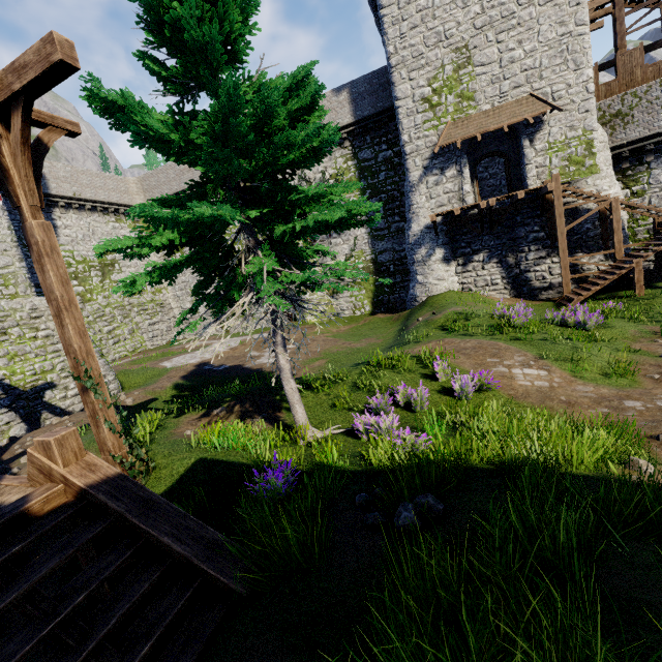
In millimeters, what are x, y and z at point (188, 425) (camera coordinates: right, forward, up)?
(-3968, 9234, -2640)

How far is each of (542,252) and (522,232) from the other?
5.35 feet

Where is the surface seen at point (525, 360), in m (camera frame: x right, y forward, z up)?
(5.61, 9.53, -0.85)

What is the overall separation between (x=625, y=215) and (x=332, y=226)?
1986 centimetres

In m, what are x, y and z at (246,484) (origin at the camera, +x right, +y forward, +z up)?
(-1.36, 5.36, -2.49)

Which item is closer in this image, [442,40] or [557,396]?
[557,396]

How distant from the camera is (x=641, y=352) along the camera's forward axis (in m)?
9.81

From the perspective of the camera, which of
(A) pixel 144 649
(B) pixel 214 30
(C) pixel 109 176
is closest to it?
(A) pixel 144 649

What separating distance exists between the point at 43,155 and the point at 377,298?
2241cm

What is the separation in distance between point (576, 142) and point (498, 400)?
17637 mm

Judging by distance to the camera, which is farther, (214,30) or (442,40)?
(442,40)

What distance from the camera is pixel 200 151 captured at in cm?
638

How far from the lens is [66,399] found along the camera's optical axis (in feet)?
51.0

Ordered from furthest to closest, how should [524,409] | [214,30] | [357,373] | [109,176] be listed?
[109,176] > [357,373] > [524,409] > [214,30]

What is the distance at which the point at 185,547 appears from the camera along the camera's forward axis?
3.41 m

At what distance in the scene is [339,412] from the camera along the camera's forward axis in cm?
881

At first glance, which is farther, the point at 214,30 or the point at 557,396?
the point at 557,396

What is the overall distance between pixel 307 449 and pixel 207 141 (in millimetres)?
5870

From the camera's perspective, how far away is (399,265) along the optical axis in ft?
82.1

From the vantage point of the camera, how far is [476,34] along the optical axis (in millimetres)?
18016

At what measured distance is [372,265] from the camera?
25.7 m

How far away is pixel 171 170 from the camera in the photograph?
96.5 feet

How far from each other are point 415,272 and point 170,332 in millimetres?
23799
